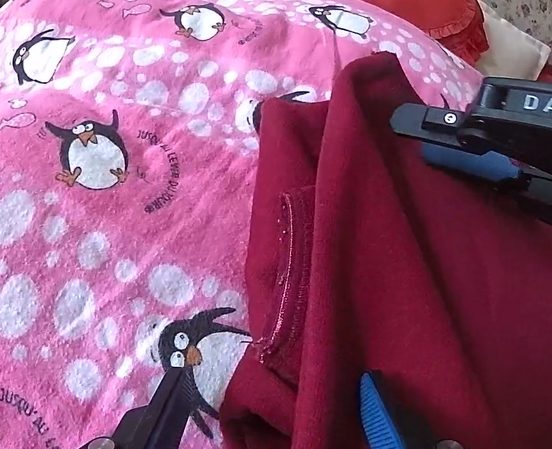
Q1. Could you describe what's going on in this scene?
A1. A dark red piece of cloth, perhaps a garment, lies folded on pink fabric printed with cartoon penguins and pale bubbles. Black and blue gripper parts reach in from the right and bottom edges. Something red with a ruffled edge and a pale cushion-like item sit in the background.

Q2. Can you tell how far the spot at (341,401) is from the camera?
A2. 105 mm

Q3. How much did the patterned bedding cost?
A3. The photo can't tell me what the bedding cost.

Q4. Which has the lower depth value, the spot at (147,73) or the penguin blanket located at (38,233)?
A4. the penguin blanket located at (38,233)

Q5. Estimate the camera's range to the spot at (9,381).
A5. 95 mm

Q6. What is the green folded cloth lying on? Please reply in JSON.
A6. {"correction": "The folded cloth is dark red, not green", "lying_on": "pink patterned fabric"}

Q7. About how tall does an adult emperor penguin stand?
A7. An adult emperor penguin usually stands a little over 1 metre tall.

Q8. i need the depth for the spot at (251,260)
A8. 153 mm

